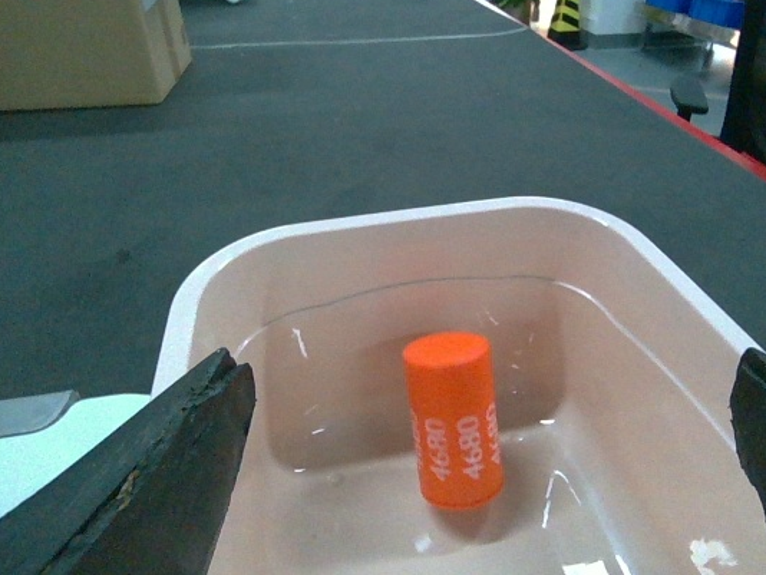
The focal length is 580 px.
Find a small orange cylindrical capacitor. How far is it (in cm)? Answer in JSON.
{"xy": [455, 420], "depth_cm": 30.3}
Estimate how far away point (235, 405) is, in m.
0.094
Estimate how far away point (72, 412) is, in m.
0.374
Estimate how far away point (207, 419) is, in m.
0.084
